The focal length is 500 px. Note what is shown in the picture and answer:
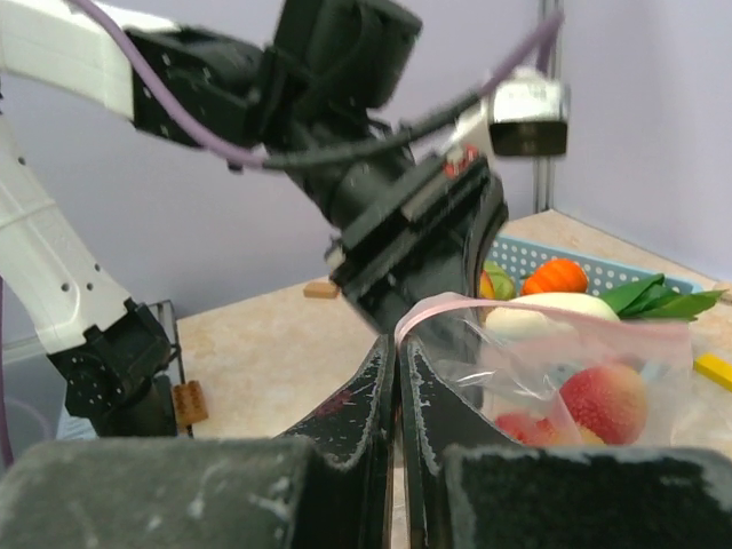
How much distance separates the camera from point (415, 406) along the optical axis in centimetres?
9.1

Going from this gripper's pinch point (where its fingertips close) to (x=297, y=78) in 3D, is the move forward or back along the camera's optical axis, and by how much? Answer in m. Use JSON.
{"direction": "forward", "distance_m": 0.131}

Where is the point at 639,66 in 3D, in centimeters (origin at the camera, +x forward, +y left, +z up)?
(70.8, -41.4, 31.4)

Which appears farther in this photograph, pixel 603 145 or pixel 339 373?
pixel 603 145

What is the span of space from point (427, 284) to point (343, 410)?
0.17m

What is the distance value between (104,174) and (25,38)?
414mm

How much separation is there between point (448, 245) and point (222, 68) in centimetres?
16.2

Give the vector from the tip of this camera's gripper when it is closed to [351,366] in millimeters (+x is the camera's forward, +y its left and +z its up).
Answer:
(456, 26, -90)

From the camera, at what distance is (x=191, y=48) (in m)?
0.29

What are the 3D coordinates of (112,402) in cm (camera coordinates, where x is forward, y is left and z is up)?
(46.0, 22.4, -11.4)

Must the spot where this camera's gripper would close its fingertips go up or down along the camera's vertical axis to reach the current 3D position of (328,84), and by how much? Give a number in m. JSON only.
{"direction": "up", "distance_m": 0.123}

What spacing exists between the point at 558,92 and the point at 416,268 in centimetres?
11.8

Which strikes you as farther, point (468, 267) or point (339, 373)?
point (339, 373)

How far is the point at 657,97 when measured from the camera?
695mm

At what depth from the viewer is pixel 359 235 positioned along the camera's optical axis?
24.4cm

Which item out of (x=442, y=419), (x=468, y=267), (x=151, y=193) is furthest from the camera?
(x=151, y=193)

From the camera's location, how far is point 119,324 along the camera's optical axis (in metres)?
0.46

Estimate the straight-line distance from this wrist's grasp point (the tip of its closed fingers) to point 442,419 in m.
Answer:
0.06

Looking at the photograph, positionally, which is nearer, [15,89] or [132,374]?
[132,374]

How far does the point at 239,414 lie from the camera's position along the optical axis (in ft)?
1.83

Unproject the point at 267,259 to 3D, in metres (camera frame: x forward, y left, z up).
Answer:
(0.840, 0.161, 0.025)

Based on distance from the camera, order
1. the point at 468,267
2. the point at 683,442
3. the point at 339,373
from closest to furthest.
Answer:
the point at 468,267 → the point at 683,442 → the point at 339,373

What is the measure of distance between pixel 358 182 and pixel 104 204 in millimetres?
579

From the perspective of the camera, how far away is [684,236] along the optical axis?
0.72 meters

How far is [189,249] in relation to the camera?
0.79 m

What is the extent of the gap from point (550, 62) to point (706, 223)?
40.5 centimetres

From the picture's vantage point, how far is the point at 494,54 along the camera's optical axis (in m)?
0.84
